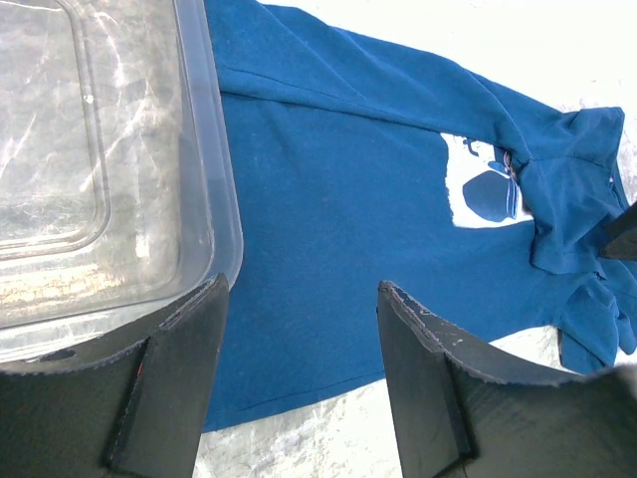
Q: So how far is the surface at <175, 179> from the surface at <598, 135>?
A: 54.1 cm
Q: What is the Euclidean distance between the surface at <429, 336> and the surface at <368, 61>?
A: 34.0 cm
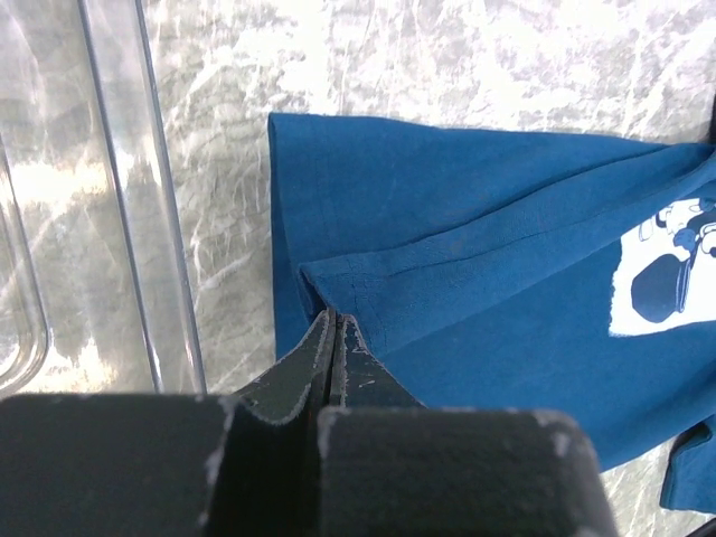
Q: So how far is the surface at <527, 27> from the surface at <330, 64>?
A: 13.5 cm
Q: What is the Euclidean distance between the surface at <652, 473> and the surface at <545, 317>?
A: 23.3 cm
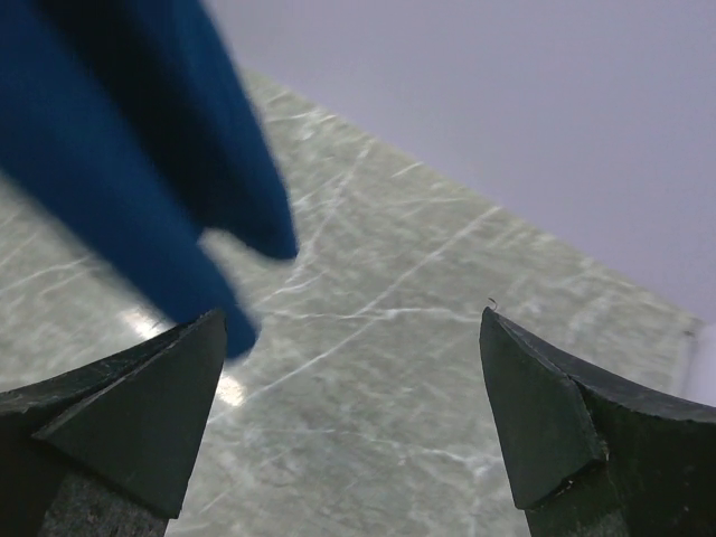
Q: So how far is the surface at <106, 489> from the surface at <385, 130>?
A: 72.7 cm
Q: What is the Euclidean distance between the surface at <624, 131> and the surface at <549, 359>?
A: 54.8 cm
